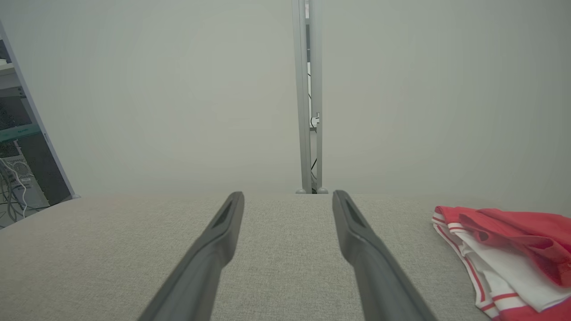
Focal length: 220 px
### What distance is there between the spot at pixel (310, 113) and the garment seen at (504, 258)?
a: 0.347m
b: 0.576m
b

### How far would I have to move to get from the spot at pixel (386, 199) to the spot at pixel (378, 253) in a straight line?
a: 0.404m
b: 0.571m
a

### What's the distance from my viewpoint to the garment seen at (504, 258)?
a: 0.224m
b: 0.999m
c: 0.473m
a

### What distance is the spot at pixel (310, 113) from the camera at?
a: 1.275m
b: 0.382m
c: 2.330m
d: 0.698m
d

### Is the spot at pixel (464, 256) further back in the scene than the spot at pixel (386, 199)?
a: No
b: Yes
a

